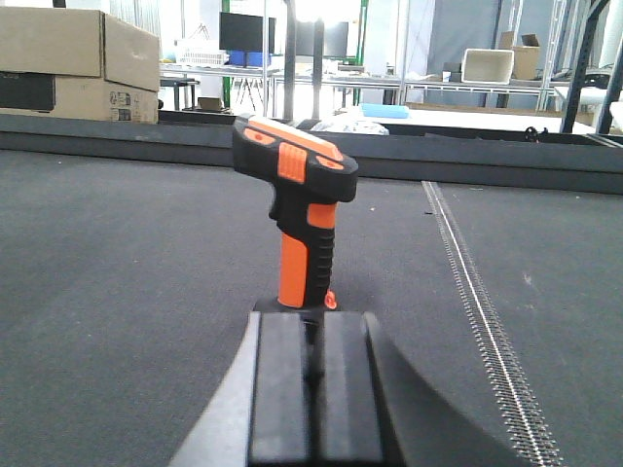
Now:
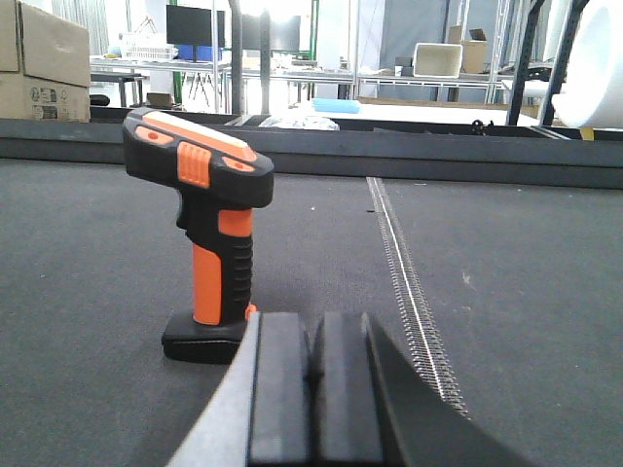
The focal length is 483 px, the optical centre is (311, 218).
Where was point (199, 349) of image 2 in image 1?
hidden
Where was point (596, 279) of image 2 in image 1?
out of view
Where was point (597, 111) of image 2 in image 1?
out of view
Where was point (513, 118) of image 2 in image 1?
[568, 125]
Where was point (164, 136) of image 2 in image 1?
[268, 137]
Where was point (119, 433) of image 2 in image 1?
hidden
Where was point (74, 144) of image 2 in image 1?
[144, 145]
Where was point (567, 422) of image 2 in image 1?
out of view
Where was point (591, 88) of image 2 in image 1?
out of view
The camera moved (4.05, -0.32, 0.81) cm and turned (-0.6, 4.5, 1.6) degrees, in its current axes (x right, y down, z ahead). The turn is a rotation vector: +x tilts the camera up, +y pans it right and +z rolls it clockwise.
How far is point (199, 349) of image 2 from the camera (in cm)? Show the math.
Match in image 1: hidden, so can't triangulate
Depth by eye ≈ 36.8 cm
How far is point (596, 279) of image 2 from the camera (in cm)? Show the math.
Match in image 1: out of view, so can't triangulate
Depth by eye ≈ 54.1 cm
